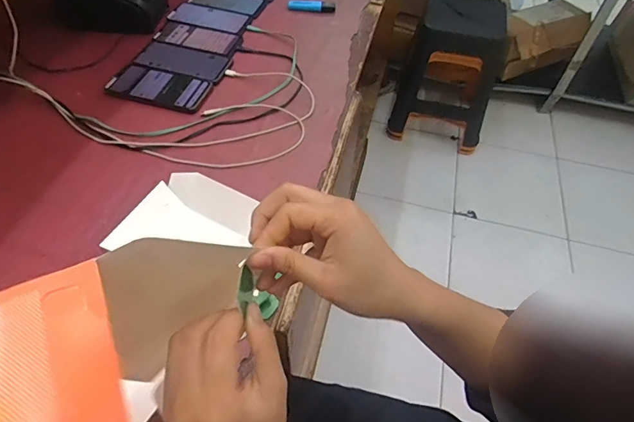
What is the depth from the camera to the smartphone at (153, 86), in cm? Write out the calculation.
Edge pixels: (112, 78), (205, 98)
Actual span across the line of sight ≈ 16.5 cm
Span in the image = sqrt((205 - 112)^2 + (98 - 78)^2) = 95 px
Focal length ≈ 420 px
Depth = focal length * actual span / span in the image = 420 * 16.5 / 95 = 72.9 cm
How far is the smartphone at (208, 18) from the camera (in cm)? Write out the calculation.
Edge pixels: (172, 10), (246, 26)
Actual span across the line of sight ≈ 15.8 cm
Span in the image = sqrt((246 - 172)^2 + (26 - 10)^2) = 76 px
Depth = focal length * actual span / span in the image = 420 * 15.8 / 76 = 87.3 cm
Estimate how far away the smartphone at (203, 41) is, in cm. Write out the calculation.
Edge pixels: (158, 32), (237, 47)
Actual span across the line of sight ≈ 16.0 cm
Span in the image = sqrt((237 - 158)^2 + (47 - 32)^2) = 80 px
Depth = focal length * actual span / span in the image = 420 * 16.0 / 80 = 84.0 cm
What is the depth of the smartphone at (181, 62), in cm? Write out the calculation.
Edge pixels: (140, 52), (225, 71)
Actual span across the line of sight ≈ 16.0 cm
Span in the image = sqrt((225 - 140)^2 + (71 - 52)^2) = 87 px
Depth = focal length * actual span / span in the image = 420 * 16.0 / 87 = 77.2 cm
